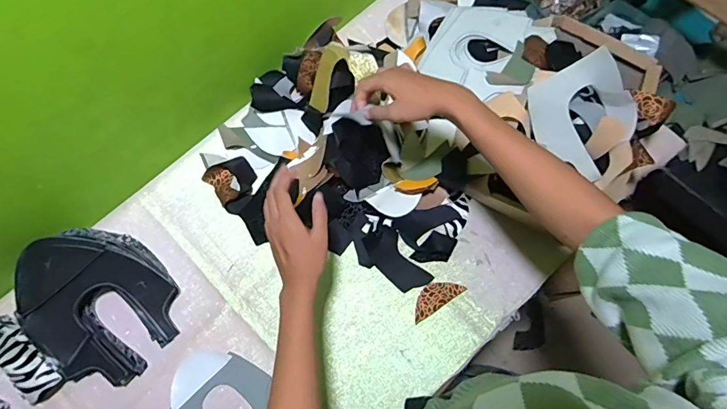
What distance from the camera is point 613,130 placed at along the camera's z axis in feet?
2.26

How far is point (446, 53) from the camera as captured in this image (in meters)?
0.78

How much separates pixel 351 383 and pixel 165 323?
1.026 ft

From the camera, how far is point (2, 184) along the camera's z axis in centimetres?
58.0

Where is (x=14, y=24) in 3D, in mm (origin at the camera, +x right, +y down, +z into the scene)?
(-390, -201, 484)

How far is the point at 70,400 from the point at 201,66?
0.56m

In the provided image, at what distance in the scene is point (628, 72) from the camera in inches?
29.00

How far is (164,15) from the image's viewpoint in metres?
0.58

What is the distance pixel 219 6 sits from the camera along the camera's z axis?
2.072 ft

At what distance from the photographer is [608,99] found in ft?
2.24

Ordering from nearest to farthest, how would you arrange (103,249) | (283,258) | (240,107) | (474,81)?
(283,258)
(103,249)
(474,81)
(240,107)

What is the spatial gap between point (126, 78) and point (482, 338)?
0.67 metres

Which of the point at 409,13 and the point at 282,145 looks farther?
the point at 409,13

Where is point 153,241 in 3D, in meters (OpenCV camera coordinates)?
(-0.365, 0.064, 0.752)

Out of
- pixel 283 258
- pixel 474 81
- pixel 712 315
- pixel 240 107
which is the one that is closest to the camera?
pixel 712 315

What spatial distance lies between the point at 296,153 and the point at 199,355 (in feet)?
1.22

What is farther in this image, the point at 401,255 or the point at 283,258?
the point at 401,255

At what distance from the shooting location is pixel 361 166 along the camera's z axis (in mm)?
704

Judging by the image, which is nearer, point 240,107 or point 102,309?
point 102,309

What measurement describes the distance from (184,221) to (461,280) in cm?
49.4

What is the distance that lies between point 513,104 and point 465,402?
1.536 feet

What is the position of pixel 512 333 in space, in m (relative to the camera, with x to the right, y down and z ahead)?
(0.487, 0.423, 1.418)

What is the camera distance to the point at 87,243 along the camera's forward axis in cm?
66.6
